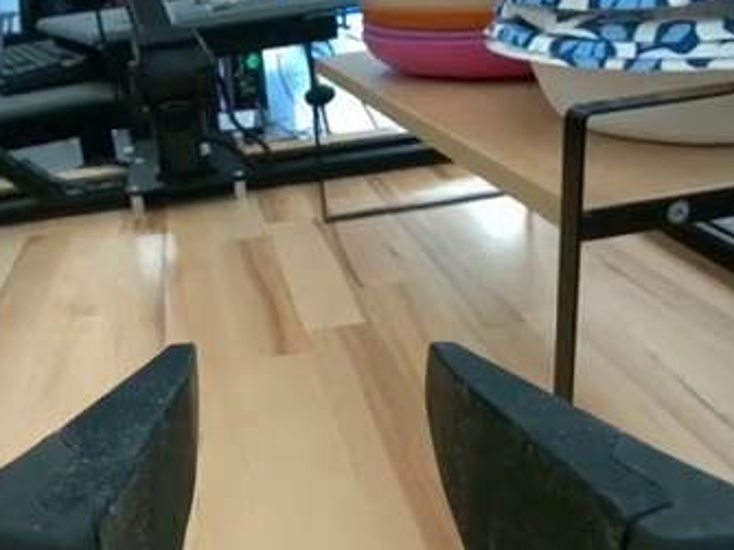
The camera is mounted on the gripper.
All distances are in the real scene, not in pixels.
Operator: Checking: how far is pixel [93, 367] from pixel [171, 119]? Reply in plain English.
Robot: It's about 34.8 centimeters.
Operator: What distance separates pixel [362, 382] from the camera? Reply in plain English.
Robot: I'd say 42.0 centimeters.
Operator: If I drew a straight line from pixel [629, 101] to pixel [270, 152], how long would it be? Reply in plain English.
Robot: That's roughly 59.8 centimeters.
